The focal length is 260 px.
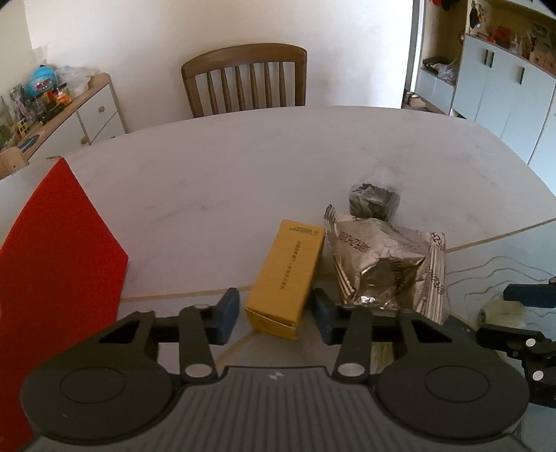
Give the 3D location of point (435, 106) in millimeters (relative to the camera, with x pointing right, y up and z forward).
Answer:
(1618, 1256, 2037)

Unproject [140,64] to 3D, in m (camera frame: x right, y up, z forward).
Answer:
(-0.509, 0.635, 0.742)

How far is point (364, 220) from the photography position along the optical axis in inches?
6.78

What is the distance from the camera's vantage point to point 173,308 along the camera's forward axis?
0.167 metres

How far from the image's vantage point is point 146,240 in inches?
8.25

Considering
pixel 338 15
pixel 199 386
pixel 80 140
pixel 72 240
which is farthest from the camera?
pixel 338 15

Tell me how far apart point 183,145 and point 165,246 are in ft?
0.554

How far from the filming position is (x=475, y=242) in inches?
7.35

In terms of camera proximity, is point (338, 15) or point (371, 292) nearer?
point (371, 292)

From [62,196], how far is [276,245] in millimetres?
138

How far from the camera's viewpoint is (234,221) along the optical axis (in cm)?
21.9

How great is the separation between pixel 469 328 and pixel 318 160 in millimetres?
217

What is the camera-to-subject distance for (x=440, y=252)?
0.160 meters

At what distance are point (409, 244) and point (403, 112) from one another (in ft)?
1.068

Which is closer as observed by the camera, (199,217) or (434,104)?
(199,217)

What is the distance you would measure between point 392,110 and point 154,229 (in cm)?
39.0

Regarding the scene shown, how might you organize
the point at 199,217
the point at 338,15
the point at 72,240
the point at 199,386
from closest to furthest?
the point at 199,386, the point at 72,240, the point at 199,217, the point at 338,15

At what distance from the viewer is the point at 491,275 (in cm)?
16.3

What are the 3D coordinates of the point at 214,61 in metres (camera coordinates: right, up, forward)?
(-0.208, 0.584, 0.739)

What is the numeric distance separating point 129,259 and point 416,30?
2.992 metres

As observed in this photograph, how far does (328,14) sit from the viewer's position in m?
0.714

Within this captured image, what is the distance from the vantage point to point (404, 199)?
0.226m

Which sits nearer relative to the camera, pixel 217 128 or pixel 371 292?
pixel 371 292
